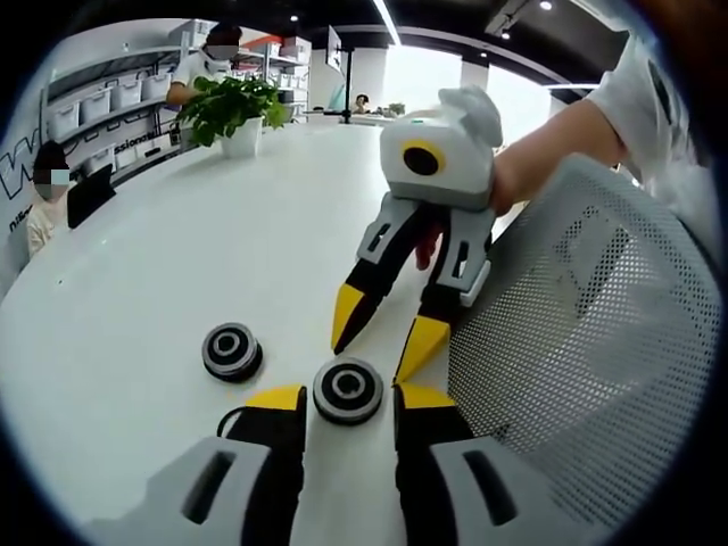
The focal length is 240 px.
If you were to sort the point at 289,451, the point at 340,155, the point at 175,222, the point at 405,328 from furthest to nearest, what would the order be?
1. the point at 340,155
2. the point at 175,222
3. the point at 405,328
4. the point at 289,451

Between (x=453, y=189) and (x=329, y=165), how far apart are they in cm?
47.6

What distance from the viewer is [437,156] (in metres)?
0.12

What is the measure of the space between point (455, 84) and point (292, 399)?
537.3 centimetres

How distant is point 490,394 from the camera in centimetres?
14.7

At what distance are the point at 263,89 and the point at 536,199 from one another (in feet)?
2.50

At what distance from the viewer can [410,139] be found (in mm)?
124

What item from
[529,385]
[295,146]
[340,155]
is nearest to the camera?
[529,385]

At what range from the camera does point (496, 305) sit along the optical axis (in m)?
0.19

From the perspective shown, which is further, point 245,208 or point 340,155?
point 340,155

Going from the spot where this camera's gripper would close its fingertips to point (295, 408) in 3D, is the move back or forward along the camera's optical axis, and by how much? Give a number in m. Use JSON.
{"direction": "back", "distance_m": 0.026}

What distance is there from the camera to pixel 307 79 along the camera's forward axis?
124.36 inches

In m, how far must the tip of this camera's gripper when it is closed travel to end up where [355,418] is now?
0.02

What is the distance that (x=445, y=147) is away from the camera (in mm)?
119

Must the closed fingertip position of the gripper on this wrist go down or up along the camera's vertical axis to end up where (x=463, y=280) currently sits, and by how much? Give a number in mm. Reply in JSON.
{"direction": "up", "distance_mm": 57}

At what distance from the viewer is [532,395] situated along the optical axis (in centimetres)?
11.7

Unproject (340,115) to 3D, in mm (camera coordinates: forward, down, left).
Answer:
(1639, -1323, 167)

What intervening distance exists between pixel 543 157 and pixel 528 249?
0.10 metres

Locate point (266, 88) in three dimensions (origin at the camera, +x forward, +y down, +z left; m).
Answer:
(0.523, -0.579, 0.288)

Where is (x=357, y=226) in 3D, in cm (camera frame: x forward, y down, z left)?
(31.2, -6.7, 0.4)

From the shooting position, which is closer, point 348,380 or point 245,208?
point 348,380

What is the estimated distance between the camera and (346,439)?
122mm

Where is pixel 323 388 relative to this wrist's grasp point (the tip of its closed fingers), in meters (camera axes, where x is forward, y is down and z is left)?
(0.016, 0.007, 0.026)

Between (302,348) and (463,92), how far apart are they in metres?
0.21

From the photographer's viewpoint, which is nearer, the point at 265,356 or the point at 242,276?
the point at 265,356

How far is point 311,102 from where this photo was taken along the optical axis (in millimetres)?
3763

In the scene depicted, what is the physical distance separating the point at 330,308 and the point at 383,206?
0.10m
